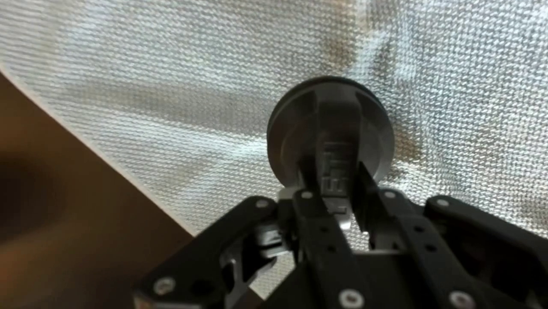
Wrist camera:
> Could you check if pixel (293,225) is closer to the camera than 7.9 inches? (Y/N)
Y
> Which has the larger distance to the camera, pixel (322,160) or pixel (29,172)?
pixel (29,172)
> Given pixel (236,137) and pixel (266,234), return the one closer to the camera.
pixel (266,234)
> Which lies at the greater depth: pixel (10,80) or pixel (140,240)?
pixel (140,240)
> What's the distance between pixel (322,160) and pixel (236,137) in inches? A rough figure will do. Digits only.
5
